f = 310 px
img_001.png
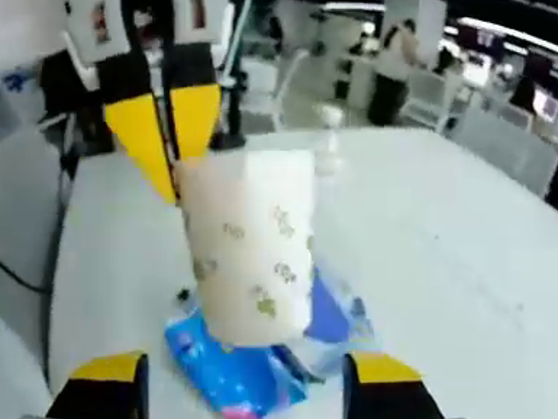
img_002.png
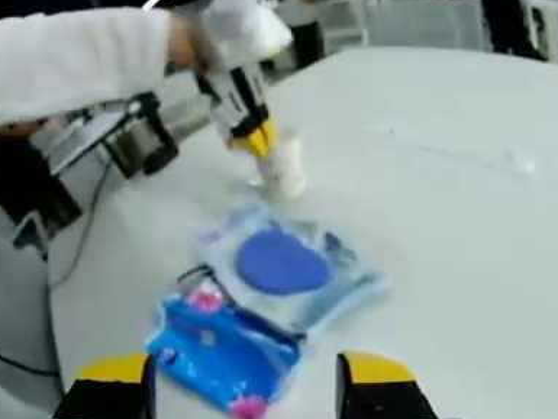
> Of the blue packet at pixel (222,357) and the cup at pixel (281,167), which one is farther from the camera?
cup
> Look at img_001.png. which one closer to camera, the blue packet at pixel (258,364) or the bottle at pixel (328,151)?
blue packet
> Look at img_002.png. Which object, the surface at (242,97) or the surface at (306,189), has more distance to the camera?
surface at (306,189)
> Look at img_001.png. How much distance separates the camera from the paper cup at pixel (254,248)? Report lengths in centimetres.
11.1
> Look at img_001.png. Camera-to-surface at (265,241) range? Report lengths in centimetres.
11.1
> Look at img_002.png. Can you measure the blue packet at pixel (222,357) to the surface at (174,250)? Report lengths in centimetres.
21.1
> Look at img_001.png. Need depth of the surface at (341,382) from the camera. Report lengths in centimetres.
26.2
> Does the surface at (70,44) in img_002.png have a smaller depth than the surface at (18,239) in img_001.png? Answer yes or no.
yes
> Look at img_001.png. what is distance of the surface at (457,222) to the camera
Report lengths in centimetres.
53.2
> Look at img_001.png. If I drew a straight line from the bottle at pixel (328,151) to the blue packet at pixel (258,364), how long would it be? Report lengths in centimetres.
29.8
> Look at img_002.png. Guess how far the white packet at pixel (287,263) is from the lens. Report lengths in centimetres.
29.9
